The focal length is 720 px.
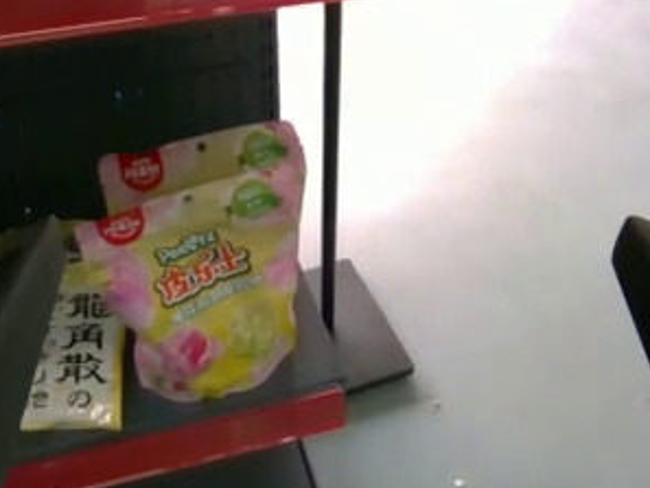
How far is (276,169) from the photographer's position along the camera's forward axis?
0.561 m

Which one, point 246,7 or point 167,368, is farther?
point 167,368

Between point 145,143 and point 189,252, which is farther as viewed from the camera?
point 145,143

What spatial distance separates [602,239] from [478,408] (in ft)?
1.800

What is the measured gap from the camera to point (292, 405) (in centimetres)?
65.9

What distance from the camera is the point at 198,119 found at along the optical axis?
30.61 inches

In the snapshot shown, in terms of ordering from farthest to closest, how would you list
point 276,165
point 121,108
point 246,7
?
point 121,108, point 276,165, point 246,7

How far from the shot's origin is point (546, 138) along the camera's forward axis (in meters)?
1.815

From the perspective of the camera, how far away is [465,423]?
1.252 m

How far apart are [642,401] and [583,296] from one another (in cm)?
24.4

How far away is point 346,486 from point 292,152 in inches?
28.28

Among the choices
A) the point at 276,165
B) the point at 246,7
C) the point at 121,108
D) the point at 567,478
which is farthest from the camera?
the point at 567,478

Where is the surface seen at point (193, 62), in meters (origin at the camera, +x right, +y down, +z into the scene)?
(-0.134, -0.185, 0.736)

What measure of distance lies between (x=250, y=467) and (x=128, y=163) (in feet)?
1.943

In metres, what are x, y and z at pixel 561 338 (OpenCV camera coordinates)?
(0.452, 0.183, 1.398)

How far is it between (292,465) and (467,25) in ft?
4.998

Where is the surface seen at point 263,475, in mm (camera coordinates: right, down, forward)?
(-88, 336, 1019)

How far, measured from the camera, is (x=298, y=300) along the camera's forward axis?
73.4 centimetres

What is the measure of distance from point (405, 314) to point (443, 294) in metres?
0.096

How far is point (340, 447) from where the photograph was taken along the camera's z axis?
120.2 cm

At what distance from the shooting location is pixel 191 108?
76.7 centimetres

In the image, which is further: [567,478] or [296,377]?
[567,478]

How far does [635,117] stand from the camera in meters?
1.899
